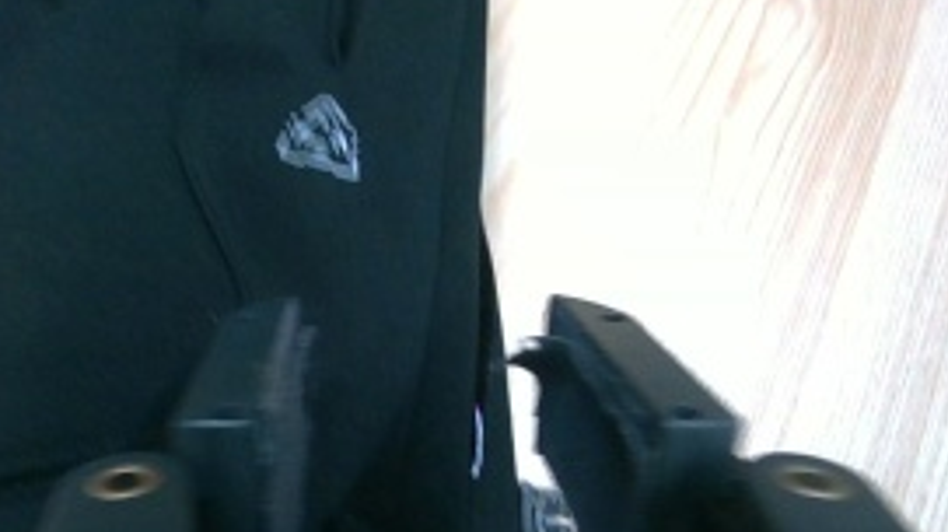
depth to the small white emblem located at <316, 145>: 152mm
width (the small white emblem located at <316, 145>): 15mm
